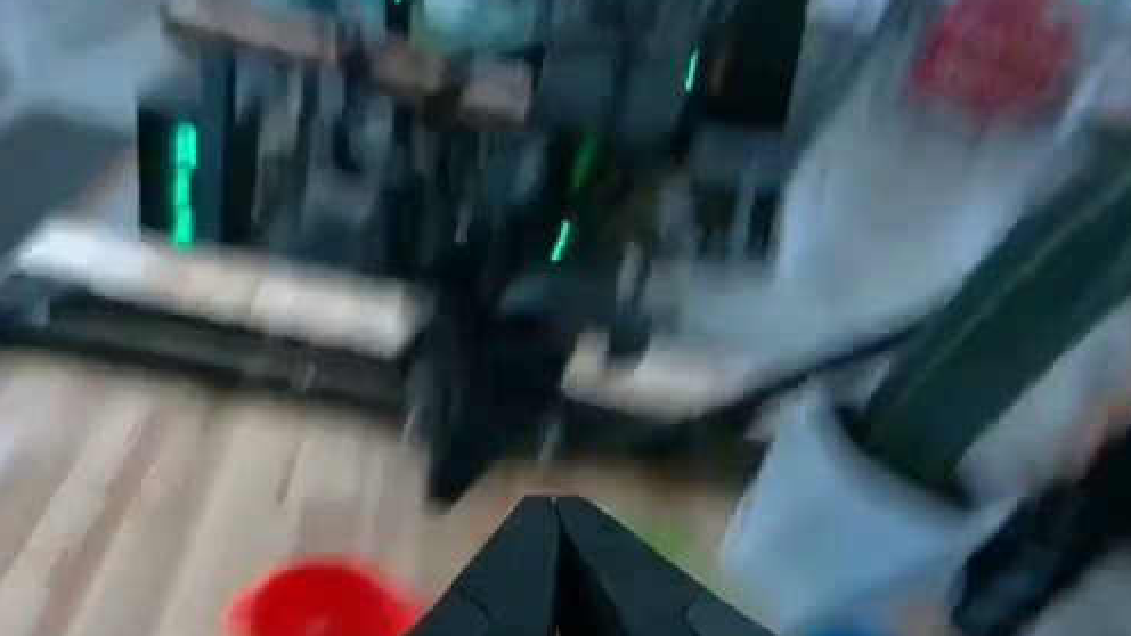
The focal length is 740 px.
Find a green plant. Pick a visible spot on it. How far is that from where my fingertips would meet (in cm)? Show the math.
Where the fingertips would meet: pixel (561, 531), depth ~ 11.0 cm
Green plant: pixel (1097, 240), depth ~ 34.6 cm
Ahead = object depth - fingertip depth = 34.6 - 11.0 = 23.6 cm
Right of the fingertips ~ 27.7 cm
Down from the fingertips ~ -9.6 cm
Total distance = sqrt(ahead**2 + right**2 + down**2) = sqrt(23.6**2 + 27.7**2 + (-9.6)**2) = 37.6 cm
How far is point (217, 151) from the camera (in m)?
1.565
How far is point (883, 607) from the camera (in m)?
0.496
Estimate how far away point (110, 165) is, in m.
2.610
